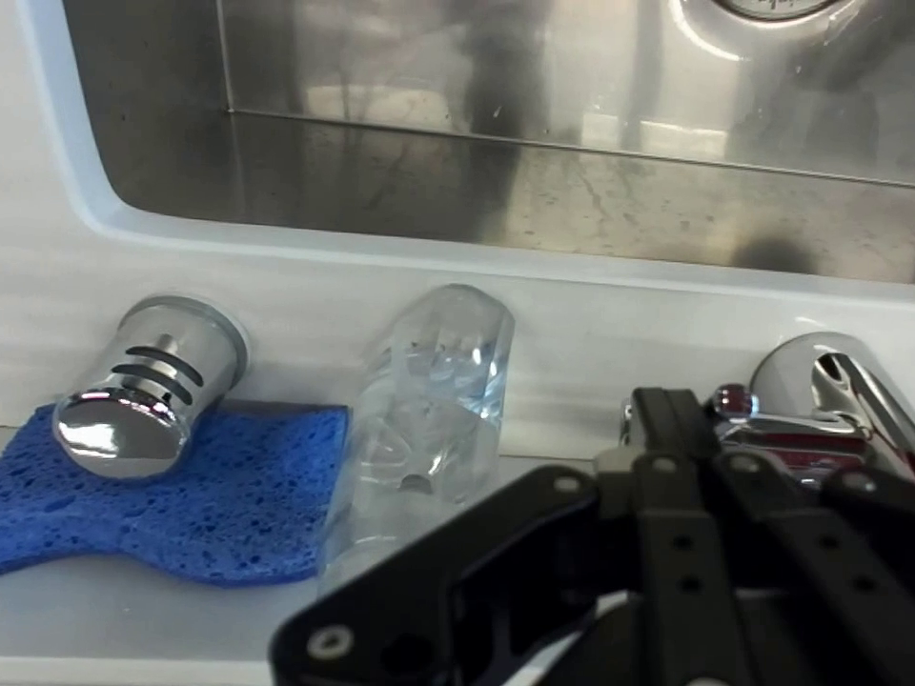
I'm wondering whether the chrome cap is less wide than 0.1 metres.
Yes

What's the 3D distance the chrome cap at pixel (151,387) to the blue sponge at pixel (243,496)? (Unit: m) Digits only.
0.05

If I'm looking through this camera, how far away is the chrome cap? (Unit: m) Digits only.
0.22

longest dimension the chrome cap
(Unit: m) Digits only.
0.07

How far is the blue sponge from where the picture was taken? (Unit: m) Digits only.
0.24

